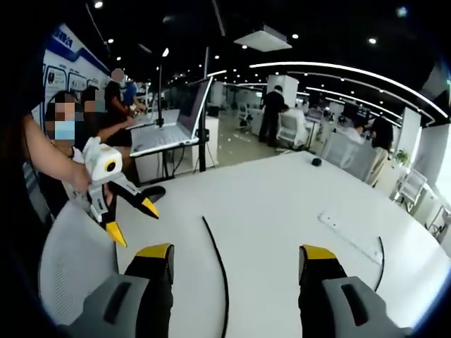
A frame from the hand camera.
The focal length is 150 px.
Question: distance from camera to the surface at (127, 234)? [m] Digits only.
Answer: 0.31

Question: What's the z-distance of the surface at (321, 112) from the camera? [m] Digits only.
Answer: 2.78

Question: how far away is the surface at (201, 299) from the camera in this shot
[m] Digits only.
Answer: 0.20

